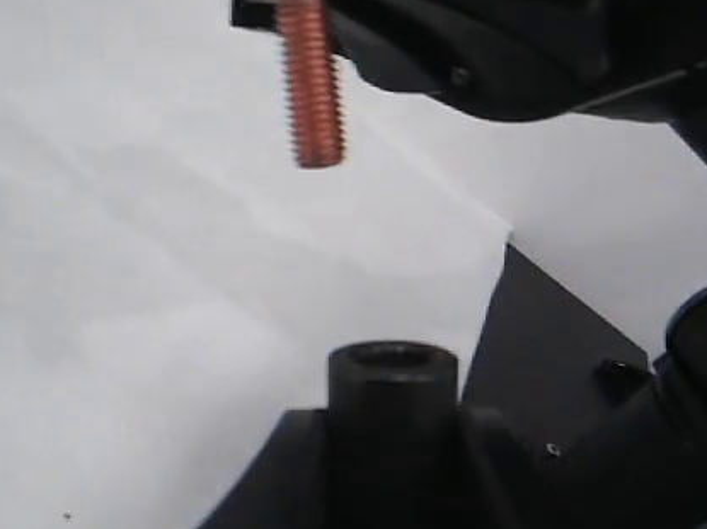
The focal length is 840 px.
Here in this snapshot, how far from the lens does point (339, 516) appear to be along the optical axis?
0.107 meters

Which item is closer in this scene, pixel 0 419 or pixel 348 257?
pixel 0 419

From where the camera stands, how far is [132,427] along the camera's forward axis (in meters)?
0.316

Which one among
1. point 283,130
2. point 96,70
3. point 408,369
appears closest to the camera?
point 408,369

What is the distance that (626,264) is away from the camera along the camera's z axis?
707 mm

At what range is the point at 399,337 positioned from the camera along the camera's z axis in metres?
0.477

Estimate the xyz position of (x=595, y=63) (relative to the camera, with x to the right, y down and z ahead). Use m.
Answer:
(0.048, -0.040, 0.165)

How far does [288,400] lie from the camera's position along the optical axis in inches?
14.98

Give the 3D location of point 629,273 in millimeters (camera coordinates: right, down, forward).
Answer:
(234, 7, 709)

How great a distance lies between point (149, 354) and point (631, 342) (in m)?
0.487

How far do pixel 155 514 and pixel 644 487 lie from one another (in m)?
0.221

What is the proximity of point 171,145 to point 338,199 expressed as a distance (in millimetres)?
125

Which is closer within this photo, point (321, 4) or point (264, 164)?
point (321, 4)

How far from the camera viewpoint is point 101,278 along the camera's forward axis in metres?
0.366

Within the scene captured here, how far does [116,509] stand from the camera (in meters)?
0.287

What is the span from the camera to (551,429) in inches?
20.09

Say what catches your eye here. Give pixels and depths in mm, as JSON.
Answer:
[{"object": "sleeve", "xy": [392, 375], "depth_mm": 105}]

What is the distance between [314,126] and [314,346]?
0.282 m
